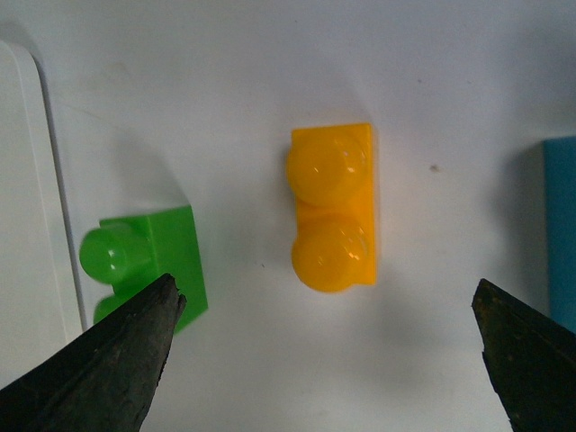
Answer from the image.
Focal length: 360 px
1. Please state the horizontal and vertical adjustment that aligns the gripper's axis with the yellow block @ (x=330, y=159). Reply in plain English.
Aligning the claw with the yellow block @ (x=330, y=159) in the gripper's frame takes 0.2 in right and 0.9 in up.
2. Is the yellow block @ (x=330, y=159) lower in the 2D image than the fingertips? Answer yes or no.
No.
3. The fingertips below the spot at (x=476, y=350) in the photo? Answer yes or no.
No.
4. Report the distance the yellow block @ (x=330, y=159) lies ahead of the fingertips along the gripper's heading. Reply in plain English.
Depth-wise, along the approach, the yellow block @ (x=330, y=159) lies in front of the fingers by 1.7 in.
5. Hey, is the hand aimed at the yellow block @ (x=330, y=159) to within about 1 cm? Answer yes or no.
no
